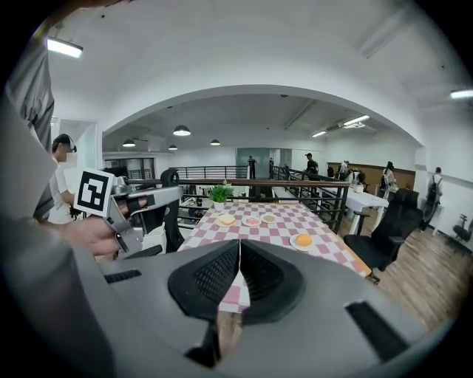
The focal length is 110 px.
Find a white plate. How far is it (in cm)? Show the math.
Position in the image: (245, 218)
Edge pixels: (242, 221), (261, 221)
Size in the image = 261 − 242 = 19 px
Physical size ≈ 15.3 cm
Distance from the camera = focal length × physical size / size in the image = 110 × 15.3 / 19 = 88.6 cm
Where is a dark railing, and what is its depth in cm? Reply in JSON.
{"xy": [209, 171], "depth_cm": 656.1}
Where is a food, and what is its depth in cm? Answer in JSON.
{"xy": [304, 241], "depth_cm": 54.3}
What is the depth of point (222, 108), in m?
3.635
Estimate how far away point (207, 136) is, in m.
5.691
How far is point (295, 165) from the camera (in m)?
5.625
